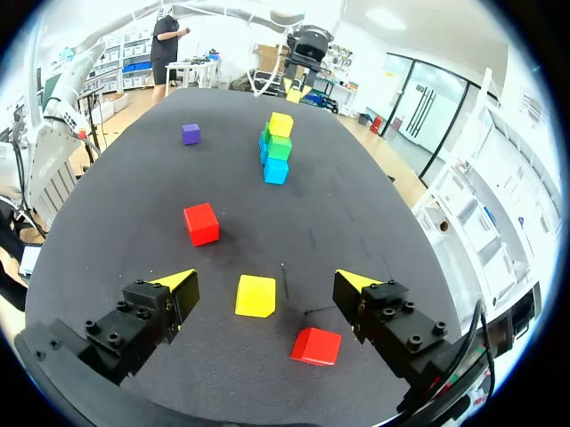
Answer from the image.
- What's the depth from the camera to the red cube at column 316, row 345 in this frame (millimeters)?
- Approx. 118 millimeters
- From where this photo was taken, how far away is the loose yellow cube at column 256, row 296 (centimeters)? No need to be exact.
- Approx. 14 centimeters
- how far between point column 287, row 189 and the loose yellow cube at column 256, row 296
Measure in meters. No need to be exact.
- Approx. 0.18 meters
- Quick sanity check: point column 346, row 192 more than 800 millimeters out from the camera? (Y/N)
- N
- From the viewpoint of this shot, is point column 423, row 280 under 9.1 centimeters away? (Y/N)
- N
